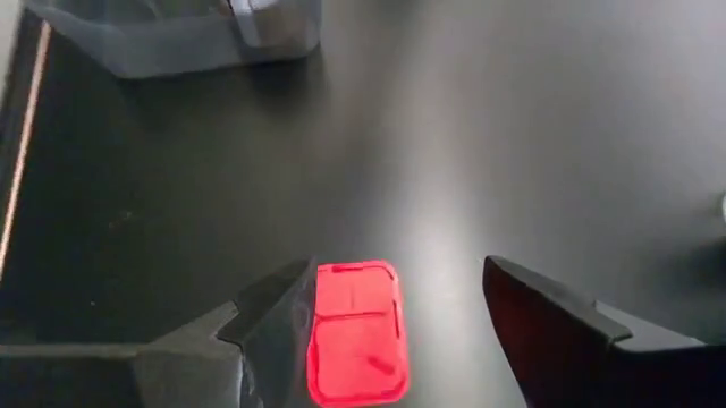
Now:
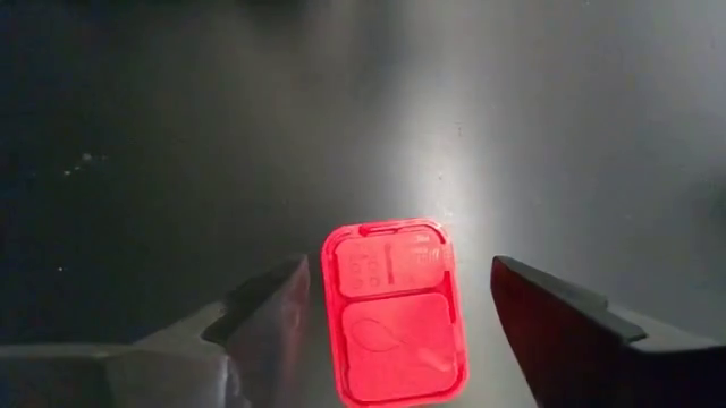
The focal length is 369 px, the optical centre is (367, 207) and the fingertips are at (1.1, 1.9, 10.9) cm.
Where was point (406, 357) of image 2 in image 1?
[362, 365]
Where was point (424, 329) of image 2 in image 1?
[377, 343]
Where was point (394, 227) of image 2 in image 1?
[357, 267]
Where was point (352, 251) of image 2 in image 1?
[326, 282]
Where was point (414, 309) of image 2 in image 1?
[370, 328]
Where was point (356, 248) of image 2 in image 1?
[329, 281]
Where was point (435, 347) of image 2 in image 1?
[384, 357]
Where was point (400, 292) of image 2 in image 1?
[360, 315]
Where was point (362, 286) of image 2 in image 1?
[332, 308]
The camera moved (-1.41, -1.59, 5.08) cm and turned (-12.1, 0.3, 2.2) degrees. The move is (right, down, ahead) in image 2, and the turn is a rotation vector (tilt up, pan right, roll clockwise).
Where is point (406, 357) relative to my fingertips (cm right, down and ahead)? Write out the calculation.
In image 1: (362, 365)
Lens distortion: small
Without the rotation = (362, 365) rotated by (12.1, -0.3, -2.2) degrees = (365, 279)
Shift in y = 279 - 357 = -78 px
Pixels from centre = 279 - 207 = 72 px
Depth = (focal length * move down - pixels from centre * move ahead) / shift = (369 * (-1.59) - 72 * 5.08) / (-78) = (-586.71 - 365.76) / (-78) = -952.47 / (-78) = 12.2 cm
Right of the camera = (x - centre x) * depth / focal length = (406 - 367) * 12.2 / 369 = 1.3 cm
Down from the camera = (y - centre y) * depth / focal length = (357 - 207) * 12.2 / 369 = 5.0 cm
From the fingertips = (right, down, depth) - fingertips = (1.3, 5.0, 12.2) - (1.1, 1.9, 10.9) = (0.2, 3.1, 1.3) cm
If I closed now, would that point be between the fingertips? no
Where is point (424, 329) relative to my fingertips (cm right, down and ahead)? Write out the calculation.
In image 1: (377, 343)
Lens distortion: small
Without the rotation = (377, 343) rotated by (12.1, -0.3, -2.2) degrees = (378, 259)
Shift in y = 259 - 329 = -70 px
Pixels from centre = 259 - 207 = 52 px
Depth = (focal length * move down - pixels from centre * move ahead) / shift = (369 * (-1.59) - 52 * 5.08) / (-70) = (-586.71 - 264.16) / (-70) = -850.87 / (-70) = 12.2 cm
Right of the camera = (x - centre x) * depth / focal length = (424 - 367) * 12.2 / 369 = 1.9 cm
Down from the camera = (y - centre y) * depth / focal length = (329 - 207) * 12.2 / 369 = 4.0 cm
From the fingertips = (right, down, depth) - fingertips = (1.9, 4.0, 12.2) - (1.1, 1.9, 10.9) = (0.8, 2.1, 1.3) cm
If I closed now, would that point be between the fingertips? no
